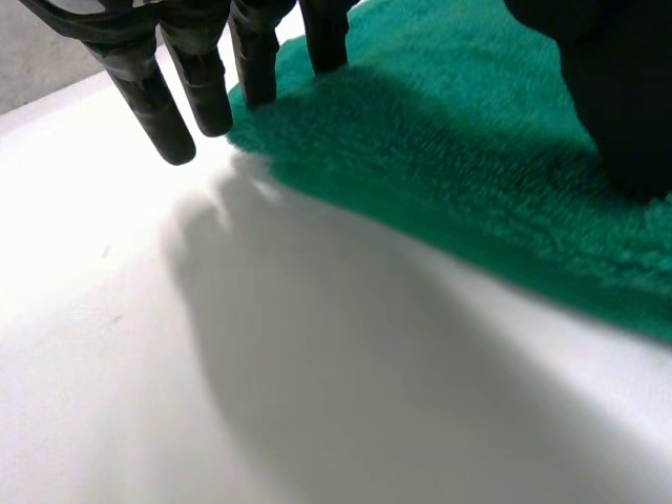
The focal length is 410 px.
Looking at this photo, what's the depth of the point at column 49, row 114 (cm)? That's 48.3 cm.
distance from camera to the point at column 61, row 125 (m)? About 0.449 m from the camera.
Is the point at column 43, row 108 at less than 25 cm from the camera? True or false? false
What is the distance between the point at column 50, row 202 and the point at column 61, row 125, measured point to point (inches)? approx 6.0 in
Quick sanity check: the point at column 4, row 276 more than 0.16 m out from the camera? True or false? true
